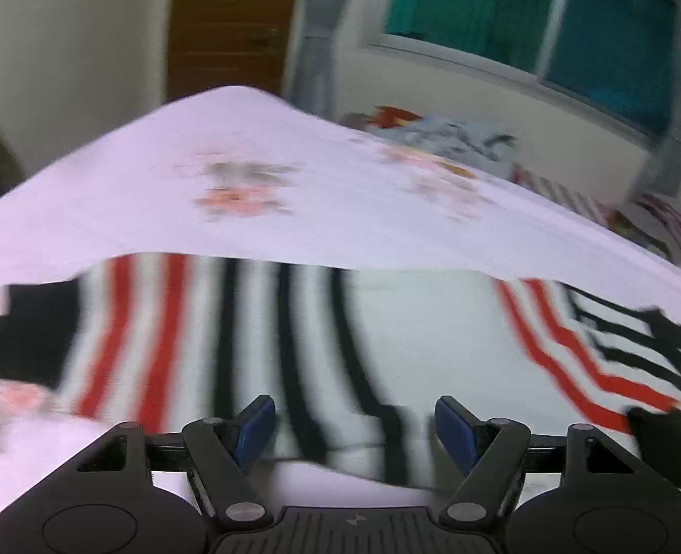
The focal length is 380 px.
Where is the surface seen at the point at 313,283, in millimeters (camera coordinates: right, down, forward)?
(-18, 4, 257)

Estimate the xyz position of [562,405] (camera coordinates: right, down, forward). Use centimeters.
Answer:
(14.3, 8.0, 20.4)

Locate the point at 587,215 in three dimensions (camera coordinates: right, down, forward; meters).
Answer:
(1.066, -0.292, 1.383)

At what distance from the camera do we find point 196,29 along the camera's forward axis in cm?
171.5

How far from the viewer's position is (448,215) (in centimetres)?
38.5

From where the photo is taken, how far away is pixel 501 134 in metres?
1.359

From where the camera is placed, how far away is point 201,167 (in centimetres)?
36.0

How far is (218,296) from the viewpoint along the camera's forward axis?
22.8cm

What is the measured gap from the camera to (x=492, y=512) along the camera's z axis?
5.5 centimetres

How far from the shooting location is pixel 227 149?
39.7cm

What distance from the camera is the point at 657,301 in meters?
0.352

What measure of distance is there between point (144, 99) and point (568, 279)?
250.2cm

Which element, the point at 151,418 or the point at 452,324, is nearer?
the point at 151,418

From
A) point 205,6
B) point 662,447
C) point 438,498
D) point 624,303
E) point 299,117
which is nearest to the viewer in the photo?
point 438,498

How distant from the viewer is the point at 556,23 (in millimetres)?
1319

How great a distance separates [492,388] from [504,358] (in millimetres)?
30

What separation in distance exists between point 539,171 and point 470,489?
195.3 centimetres

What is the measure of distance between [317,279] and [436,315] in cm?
8.6

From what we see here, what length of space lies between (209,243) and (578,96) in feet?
6.493

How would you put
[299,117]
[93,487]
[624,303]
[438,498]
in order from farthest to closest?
[299,117] > [624,303] > [438,498] > [93,487]

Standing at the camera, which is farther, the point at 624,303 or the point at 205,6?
the point at 205,6

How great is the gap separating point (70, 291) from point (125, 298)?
42mm

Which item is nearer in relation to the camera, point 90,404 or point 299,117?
point 90,404
